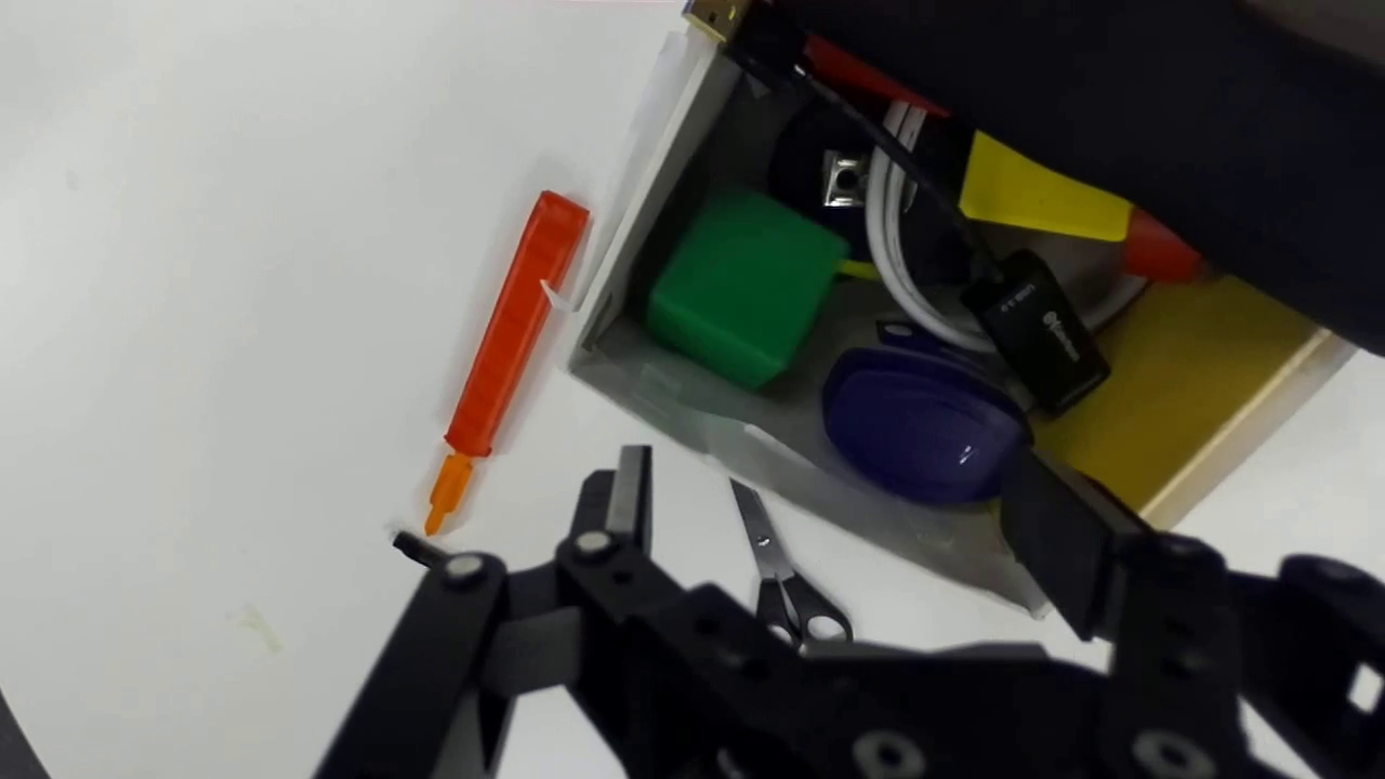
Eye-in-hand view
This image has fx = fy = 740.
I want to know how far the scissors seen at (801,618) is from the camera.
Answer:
37.1 cm
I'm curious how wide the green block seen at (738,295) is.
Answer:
5.4 cm
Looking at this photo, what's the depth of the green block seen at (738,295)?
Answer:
25.3 cm
